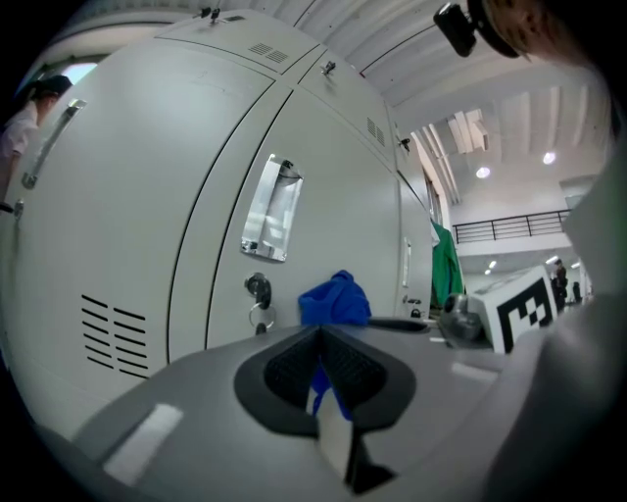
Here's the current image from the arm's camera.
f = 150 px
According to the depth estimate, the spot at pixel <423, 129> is 261.8 cm from the camera.
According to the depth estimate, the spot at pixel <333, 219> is 17.7 cm from the camera.
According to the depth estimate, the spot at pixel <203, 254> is 9.8 cm from the camera.
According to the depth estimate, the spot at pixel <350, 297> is 14.6 cm from the camera.
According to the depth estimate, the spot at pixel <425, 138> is 282.9 cm from the camera.
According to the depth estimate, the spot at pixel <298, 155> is 15.4 cm from the camera.
